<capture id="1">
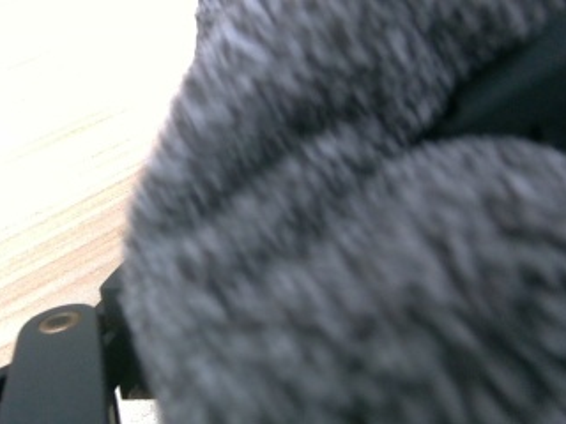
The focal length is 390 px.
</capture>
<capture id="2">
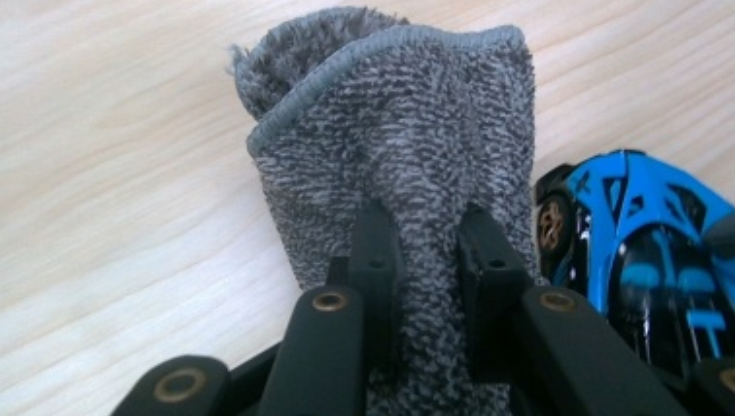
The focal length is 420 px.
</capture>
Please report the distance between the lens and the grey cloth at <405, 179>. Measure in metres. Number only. 0.084
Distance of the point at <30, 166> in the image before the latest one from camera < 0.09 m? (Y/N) N
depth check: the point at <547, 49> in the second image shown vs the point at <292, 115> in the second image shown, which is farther point at <547, 49> in the second image shown
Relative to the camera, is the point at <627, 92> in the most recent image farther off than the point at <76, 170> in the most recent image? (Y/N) Y
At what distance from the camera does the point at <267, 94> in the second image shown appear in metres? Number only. 0.100
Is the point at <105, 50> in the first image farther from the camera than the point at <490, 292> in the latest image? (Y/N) Y
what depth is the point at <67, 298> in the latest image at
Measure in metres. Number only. 0.138
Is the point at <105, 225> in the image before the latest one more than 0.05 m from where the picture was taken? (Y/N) Y
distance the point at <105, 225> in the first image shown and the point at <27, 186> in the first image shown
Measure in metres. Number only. 0.032
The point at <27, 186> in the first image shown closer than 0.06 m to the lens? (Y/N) N
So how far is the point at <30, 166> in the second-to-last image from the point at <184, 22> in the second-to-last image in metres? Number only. 0.088
